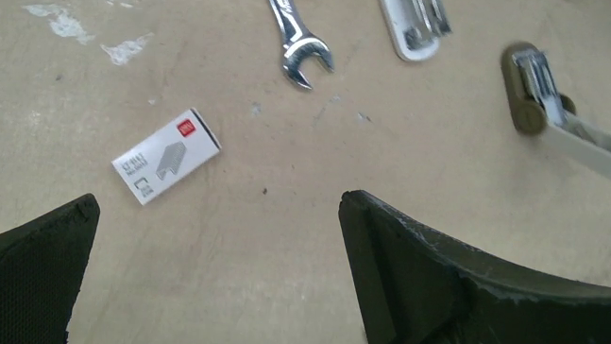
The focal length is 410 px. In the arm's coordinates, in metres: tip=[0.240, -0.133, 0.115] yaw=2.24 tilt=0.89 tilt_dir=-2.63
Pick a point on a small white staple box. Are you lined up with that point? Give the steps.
Small white staple box: pixel (178, 148)
Spot straight below the gripper: (201, 179)
Offset right in the picture ≈ -0.015 m
Offset up in the picture ≈ 0.018 m
Picture right, in the arm's axes = (cos(yaw), sin(yaw)) = (cos(2.24), sin(2.24)) = (-0.620, 0.784)
Picture up, in the arm's axes = (-sin(yaw), cos(yaw)) = (-0.784, -0.620)
Move = offset right · picture right + offset up · picture up = -0.015 · (-0.620, 0.784) + 0.018 · (-0.784, -0.620) = (-0.005, -0.023) m
Target = tip + move = (0.240, -0.133) + (-0.005, -0.023) = (0.235, -0.156) m
Length of the move = √((-0.005)² + (-0.023)²) = 0.024 m
Lined up (within 0.02 m)? 0.024 ≥ 0.02, so no
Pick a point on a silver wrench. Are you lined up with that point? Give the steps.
Silver wrench: pixel (303, 46)
Spot straight below the gripper: (201, 179)
Offset right in the picture ≈ 0.064 m
Offset up in the picture ≈ 0.084 m
Picture right, in the arm's axes = (cos(yaw), sin(yaw)) = (cos(2.24), sin(2.24)) = (-0.620, 0.784)
Picture up, in the arm's axes = (-sin(yaw), cos(yaw)) = (-0.784, -0.620)
Move = offset right · picture right + offset up · picture up = 0.064 · (-0.620, 0.784) + 0.084 · (-0.784, -0.620) = (-0.106, -0.002) m
Target = tip + move = (0.240, -0.133) + (-0.106, -0.002) = (0.134, -0.135) m
Length of the move = √((-0.106)² + (-0.002)²) = 0.106 m
Lined up (within 0.02 m)? 0.106 ≥ 0.02, so no
